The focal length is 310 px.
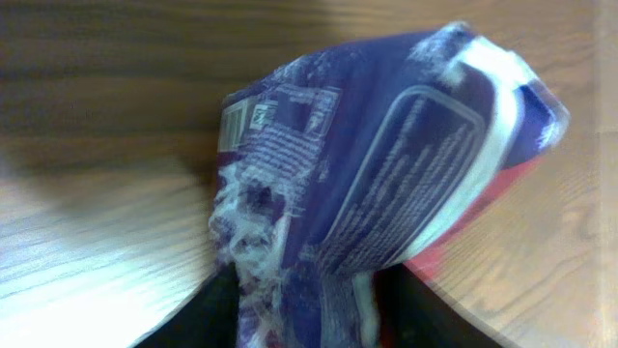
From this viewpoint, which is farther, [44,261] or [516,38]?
[516,38]

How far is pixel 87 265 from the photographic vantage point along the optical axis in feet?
0.429

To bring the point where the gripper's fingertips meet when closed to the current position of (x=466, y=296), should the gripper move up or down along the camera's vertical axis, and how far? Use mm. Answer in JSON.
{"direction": "down", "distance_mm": 86}

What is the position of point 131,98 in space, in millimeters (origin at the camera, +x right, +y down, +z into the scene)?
(-77, -33, 138)

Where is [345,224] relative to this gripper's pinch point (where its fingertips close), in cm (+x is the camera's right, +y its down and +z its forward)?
(1.0, -2.2, -1.6)

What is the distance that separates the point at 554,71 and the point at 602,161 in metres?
0.251

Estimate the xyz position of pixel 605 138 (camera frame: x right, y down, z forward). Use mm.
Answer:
(517, -58, 535)

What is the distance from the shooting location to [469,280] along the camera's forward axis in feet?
1.006

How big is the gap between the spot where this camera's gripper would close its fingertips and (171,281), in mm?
87

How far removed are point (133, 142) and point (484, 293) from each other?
1.147ft

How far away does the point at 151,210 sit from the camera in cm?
14.4

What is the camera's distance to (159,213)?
0.146 m

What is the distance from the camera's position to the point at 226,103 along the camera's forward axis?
0.158 metres

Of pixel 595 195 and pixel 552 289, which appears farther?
pixel 595 195

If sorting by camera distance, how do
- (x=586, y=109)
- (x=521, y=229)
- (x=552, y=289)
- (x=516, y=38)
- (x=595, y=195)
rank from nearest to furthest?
(x=516, y=38)
(x=521, y=229)
(x=552, y=289)
(x=586, y=109)
(x=595, y=195)

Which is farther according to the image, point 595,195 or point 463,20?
point 595,195

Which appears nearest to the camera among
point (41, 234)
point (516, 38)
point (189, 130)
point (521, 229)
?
point (41, 234)

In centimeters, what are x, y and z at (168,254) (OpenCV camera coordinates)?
(-6.6, 3.9, 14.9)

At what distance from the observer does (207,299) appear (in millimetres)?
69

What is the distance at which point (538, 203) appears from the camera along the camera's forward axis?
39.6 cm

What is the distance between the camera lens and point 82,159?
0.129 meters

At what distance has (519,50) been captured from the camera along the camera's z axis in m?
0.351

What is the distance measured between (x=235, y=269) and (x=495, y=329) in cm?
36.9

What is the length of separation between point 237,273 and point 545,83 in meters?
0.468

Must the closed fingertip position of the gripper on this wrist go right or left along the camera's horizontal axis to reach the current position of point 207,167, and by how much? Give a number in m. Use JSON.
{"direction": "left", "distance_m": 0.050}

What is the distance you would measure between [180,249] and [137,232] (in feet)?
0.070

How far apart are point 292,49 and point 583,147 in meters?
0.541
